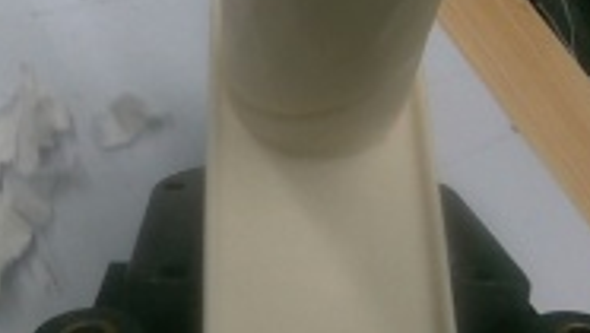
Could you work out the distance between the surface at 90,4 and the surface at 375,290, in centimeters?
15.9
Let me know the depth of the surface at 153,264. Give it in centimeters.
8.4
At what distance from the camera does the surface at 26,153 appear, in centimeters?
17.3
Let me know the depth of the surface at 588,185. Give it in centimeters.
30.0
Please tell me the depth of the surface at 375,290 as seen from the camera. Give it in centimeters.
8.0
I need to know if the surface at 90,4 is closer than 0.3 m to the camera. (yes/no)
yes
